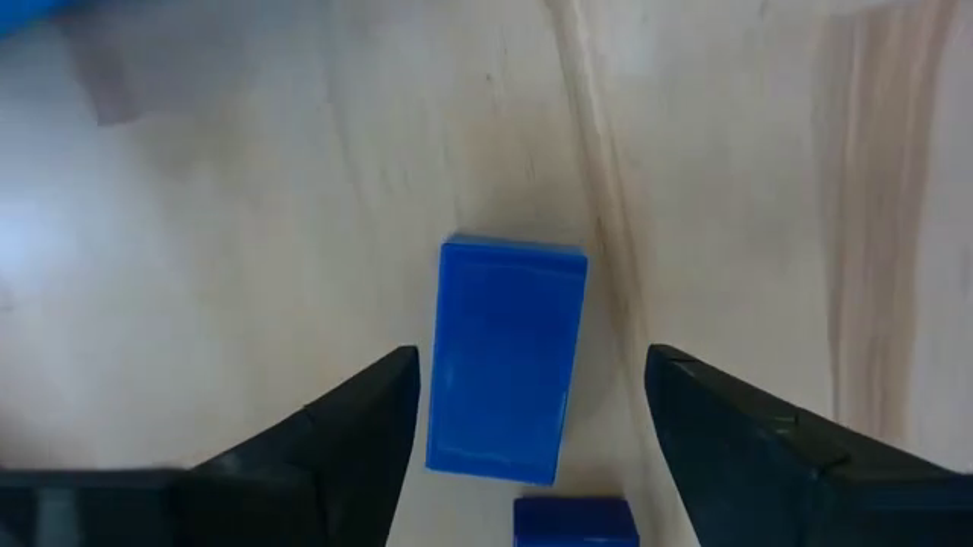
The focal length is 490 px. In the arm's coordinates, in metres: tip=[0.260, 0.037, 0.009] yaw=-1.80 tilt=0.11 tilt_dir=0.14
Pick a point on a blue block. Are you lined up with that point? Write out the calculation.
Blue block: pixel (507, 354)
Spot straight below the gripper: (535, 354)
Error right in the picture ≈ -0.006 m
Error up in the picture ≈ 0.000 m
Picture right, in the arm's axes = (cos(yaw), sin(yaw)) = (cos(-1.80), sin(-1.80)) = (-0.227, -0.974)
Picture up, in the arm's axes = (-sin(yaw), cos(yaw)) = (0.974, -0.227)
Move = error right × picture right + error up × picture up = -0.006 × (-0.227, -0.974) + 0.000 × (0.974, -0.227) = (0.001, 0.006) m
New position = tip + move = (0.260, 0.037) + (0.001, 0.006) = (0.261, 0.043) m
Length of the move = √(0.001² + 0.006²) = 0.006 m
Lined up (within 0.02 m)? 0.006 < 0.02, so yes
